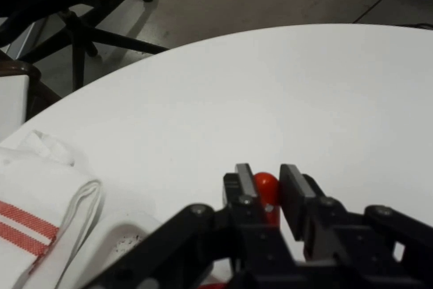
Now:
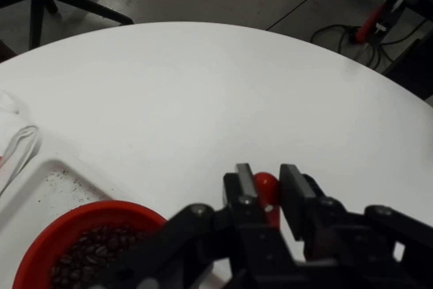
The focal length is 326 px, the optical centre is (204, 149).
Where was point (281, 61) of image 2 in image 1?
[400, 58]
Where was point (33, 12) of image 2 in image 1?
[75, 57]
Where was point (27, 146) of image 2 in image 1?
[89, 208]
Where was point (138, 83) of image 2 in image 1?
[214, 110]
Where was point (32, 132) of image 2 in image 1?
[94, 188]
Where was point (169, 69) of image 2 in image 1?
[252, 88]
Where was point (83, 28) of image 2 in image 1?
[123, 66]
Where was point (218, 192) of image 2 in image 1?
hidden
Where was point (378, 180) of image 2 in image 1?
out of view
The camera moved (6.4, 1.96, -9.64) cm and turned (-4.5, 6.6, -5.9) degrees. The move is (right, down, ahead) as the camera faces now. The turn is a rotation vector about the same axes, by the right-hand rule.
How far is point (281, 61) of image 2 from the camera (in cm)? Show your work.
In image 1: (400, 58)
Lens distortion: small
Without the rotation = (400, 58) rotated by (4.5, -6.6, 5.9) degrees = (365, 54)
Shift in x = 365 - 281 = 84 px
Pixels from centre = 365 - 204 = 161 px
Depth = (focal length · move right - pixels from centre · move ahead) / shift = (326 · 6.4 - 161 · (-9.64)) / 84 = (2086.4 - (-1552.04)) / 84 = 3638.44 / 84 = 43.3 cm
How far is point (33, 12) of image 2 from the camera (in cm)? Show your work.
In image 1: (75, 57)
Lens distortion: small
Without the rotation = (75, 57) rotated by (4.5, -6.6, 5.9) degrees = (38, 7)
Shift in x = 38 - 33 = 5 px, too small to triangulate
Estimated depth ≈ 117.5 cm
